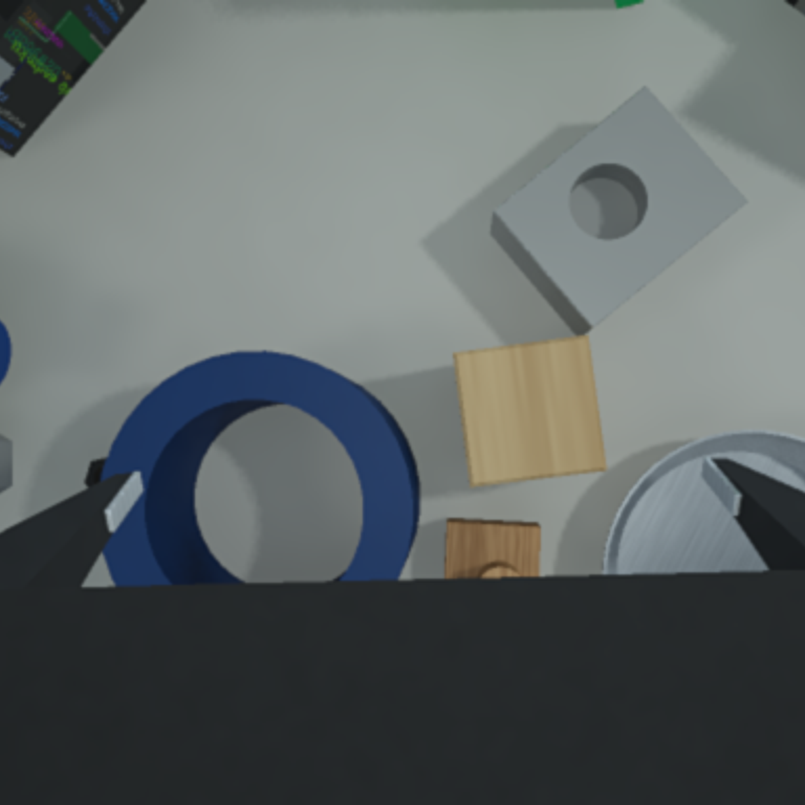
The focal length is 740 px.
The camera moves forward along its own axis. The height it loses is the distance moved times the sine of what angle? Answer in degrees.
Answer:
85
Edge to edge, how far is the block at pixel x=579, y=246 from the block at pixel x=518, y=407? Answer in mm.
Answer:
6
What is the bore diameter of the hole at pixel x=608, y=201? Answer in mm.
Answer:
28
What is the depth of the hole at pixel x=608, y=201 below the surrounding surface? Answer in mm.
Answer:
16
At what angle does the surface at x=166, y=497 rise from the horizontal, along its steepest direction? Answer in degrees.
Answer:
90
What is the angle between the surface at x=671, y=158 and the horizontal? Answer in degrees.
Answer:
0
